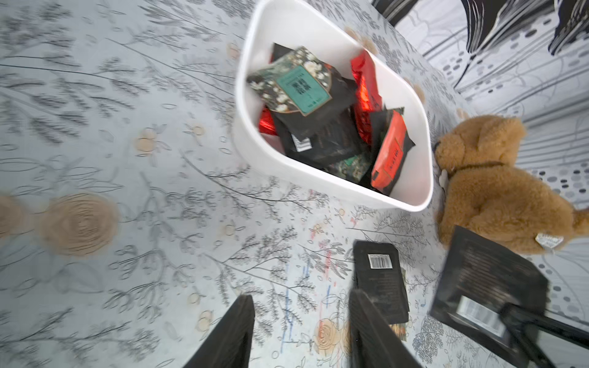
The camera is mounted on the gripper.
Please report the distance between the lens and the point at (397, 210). 12 in from the camera.
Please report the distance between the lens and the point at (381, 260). 10 in from the camera.
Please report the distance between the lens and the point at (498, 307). 7 in from the camera.
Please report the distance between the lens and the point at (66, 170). 6 in from the camera.
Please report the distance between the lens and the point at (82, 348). 5 in from the camera.
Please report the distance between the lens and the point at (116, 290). 6 in from the camera.
